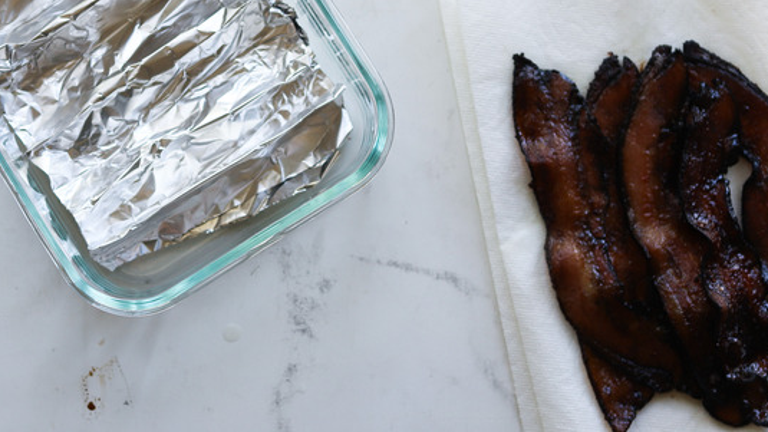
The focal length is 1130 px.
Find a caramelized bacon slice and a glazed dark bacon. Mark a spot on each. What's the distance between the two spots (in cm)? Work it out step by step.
Caramelized bacon slice: pixel (681, 238), depth ≈ 52.0 cm
Glazed dark bacon: pixel (586, 231), depth ≈ 52.2 cm
Offset in the image plane ≈ 4.4 cm
Depth offset = 52.2 - 52.0 = 0.2 cm
Straight-line distance = √(offset in the image plane² + depth offset²) = √(4.4² + 0.2²) = 4.4 cm
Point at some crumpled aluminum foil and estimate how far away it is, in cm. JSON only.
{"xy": [148, 59], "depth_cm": 49.9}
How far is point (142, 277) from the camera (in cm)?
50.3
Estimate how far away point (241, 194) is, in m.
0.49
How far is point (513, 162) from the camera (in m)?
0.53
